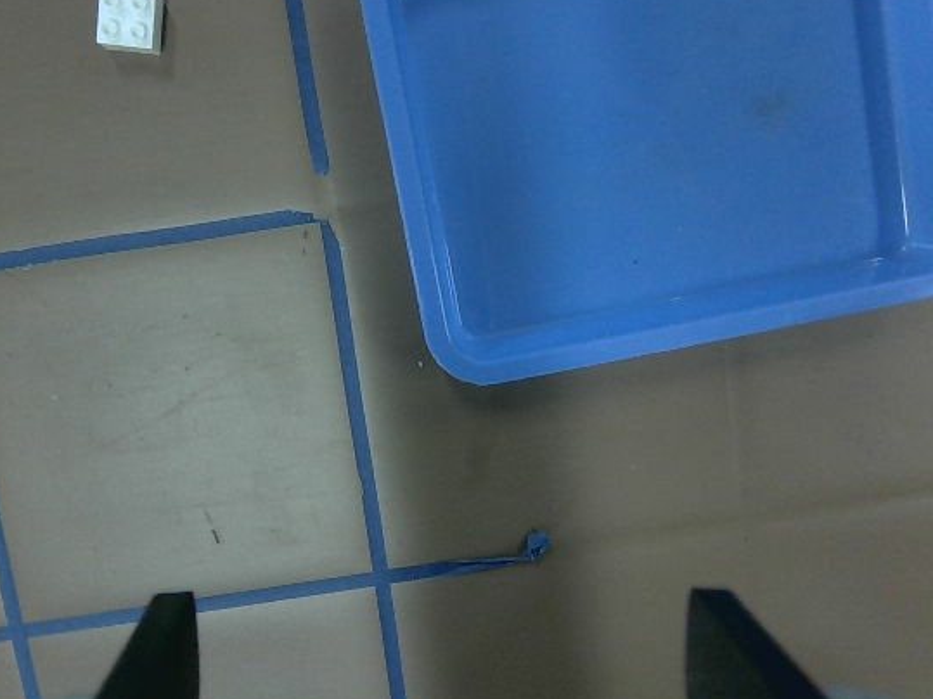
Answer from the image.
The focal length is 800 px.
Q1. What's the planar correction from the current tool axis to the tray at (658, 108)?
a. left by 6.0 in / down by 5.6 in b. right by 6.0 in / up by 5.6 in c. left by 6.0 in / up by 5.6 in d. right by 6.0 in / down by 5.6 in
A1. b.

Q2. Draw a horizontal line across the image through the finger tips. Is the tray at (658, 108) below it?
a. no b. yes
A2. a.

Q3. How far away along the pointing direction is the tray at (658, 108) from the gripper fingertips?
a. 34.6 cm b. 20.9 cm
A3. a.

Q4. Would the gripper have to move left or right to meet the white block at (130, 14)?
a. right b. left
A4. b.

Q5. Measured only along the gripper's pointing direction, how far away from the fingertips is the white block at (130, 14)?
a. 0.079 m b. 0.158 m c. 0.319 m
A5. c.

